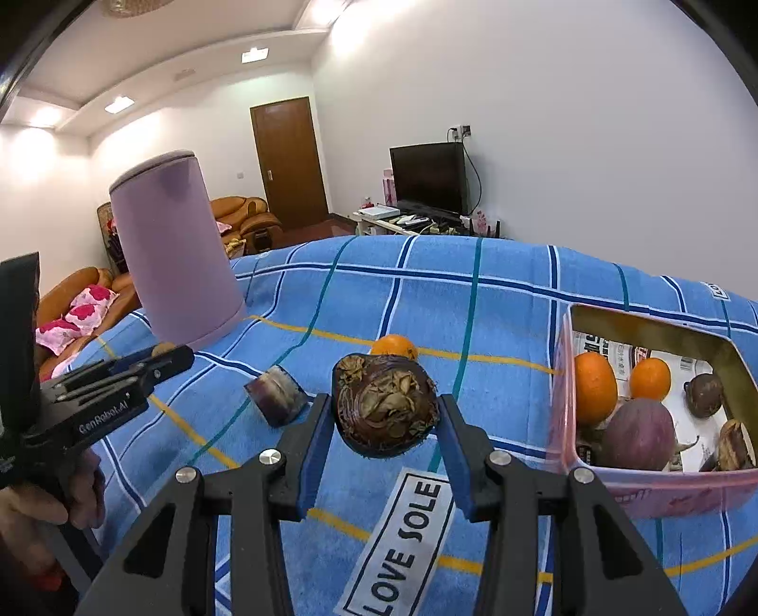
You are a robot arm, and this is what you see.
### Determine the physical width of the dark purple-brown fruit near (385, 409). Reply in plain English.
The true width of the dark purple-brown fruit near (385, 409) is 41mm.

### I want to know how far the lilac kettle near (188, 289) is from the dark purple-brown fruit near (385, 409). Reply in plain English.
distance from the lilac kettle near (188, 289) to the dark purple-brown fruit near (385, 409) is roughly 287mm

